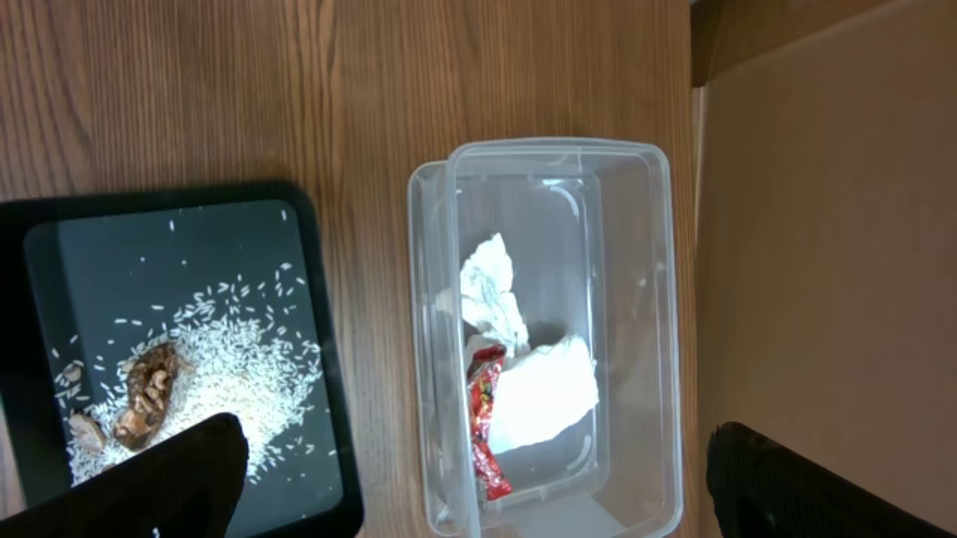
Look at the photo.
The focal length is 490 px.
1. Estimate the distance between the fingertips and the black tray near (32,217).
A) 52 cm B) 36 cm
B
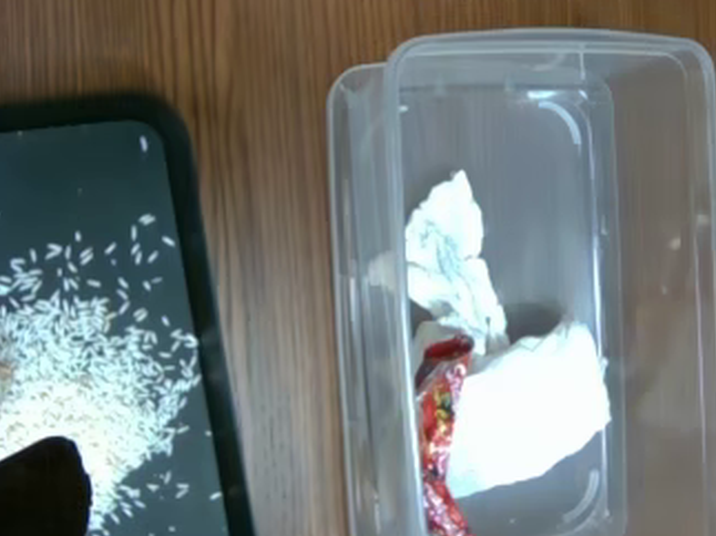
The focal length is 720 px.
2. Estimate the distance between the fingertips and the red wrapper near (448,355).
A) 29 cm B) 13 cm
A
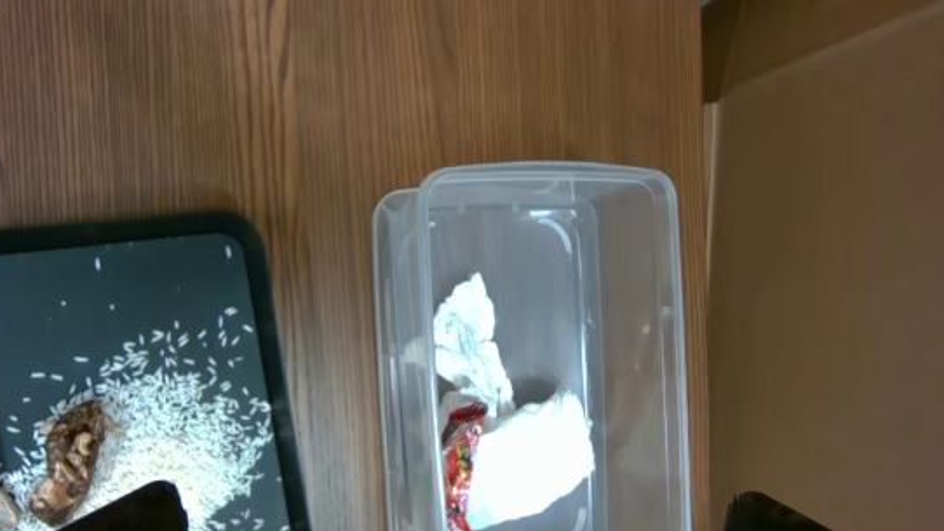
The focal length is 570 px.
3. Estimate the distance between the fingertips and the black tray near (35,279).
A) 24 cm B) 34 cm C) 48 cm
B
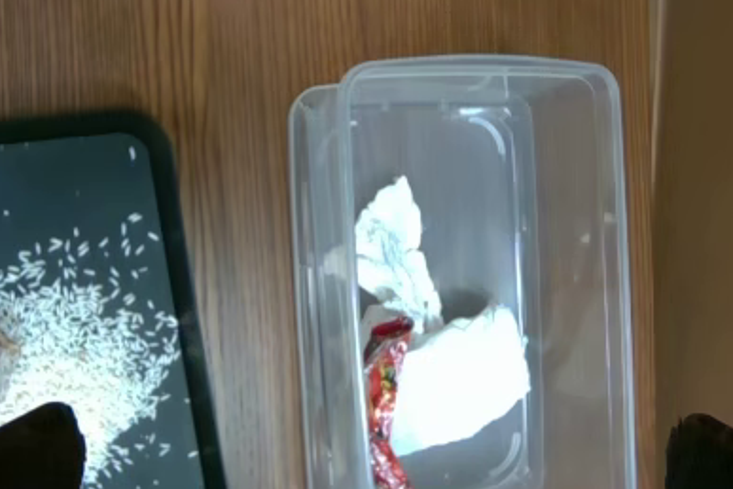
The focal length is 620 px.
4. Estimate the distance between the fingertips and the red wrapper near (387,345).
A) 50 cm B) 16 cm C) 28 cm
C
